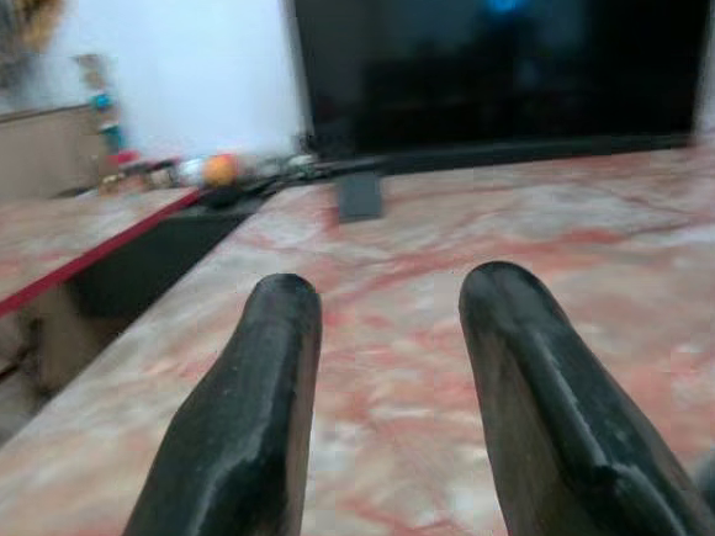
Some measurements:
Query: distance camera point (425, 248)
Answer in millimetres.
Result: I'd say 542 mm.
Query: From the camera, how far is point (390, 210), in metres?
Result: The depth is 0.695 m.
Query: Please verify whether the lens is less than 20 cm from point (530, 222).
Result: no
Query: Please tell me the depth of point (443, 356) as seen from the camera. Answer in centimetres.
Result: Point (443, 356) sits about 35.1 cm away.
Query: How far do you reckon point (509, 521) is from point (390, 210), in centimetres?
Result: 62.5 cm
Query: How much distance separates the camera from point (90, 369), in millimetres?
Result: Roughly 405 mm from the viewpoint.
